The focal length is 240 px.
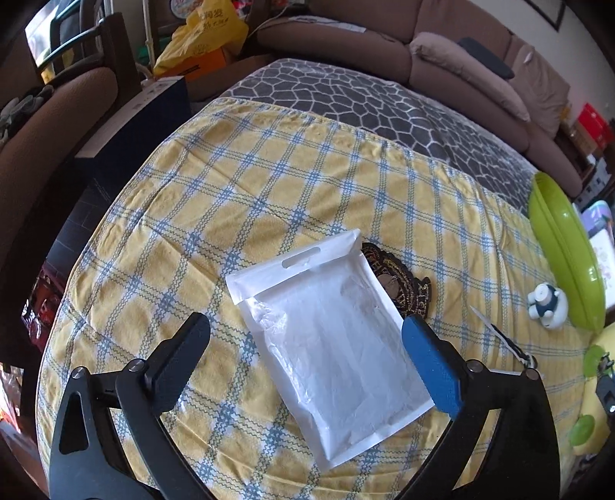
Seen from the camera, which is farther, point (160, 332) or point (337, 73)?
point (337, 73)

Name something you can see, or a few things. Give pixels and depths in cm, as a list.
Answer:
- white plastic pouch [331,339]: 11.6 cm
- checked tablecloth [238,185]: 17.3 cm

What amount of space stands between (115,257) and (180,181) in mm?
79

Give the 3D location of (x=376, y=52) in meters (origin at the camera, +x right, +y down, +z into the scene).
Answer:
(0.256, -0.706, 0.610)

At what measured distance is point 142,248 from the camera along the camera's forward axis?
135 millimetres

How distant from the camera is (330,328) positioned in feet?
0.389

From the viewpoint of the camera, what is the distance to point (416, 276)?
15.7cm

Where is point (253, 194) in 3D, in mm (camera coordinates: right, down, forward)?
(-39, -40, 171)

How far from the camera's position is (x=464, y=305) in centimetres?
15.0

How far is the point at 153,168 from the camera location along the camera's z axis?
0.170 meters

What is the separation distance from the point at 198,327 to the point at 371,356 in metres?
0.087

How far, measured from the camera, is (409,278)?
6.01 inches

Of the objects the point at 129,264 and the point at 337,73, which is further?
the point at 337,73

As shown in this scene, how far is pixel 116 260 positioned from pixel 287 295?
124mm

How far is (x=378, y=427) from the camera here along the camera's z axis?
0.317ft

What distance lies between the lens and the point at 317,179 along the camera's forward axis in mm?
186

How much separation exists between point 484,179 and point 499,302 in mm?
186

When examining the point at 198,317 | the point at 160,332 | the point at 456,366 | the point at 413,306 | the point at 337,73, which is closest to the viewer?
the point at 456,366
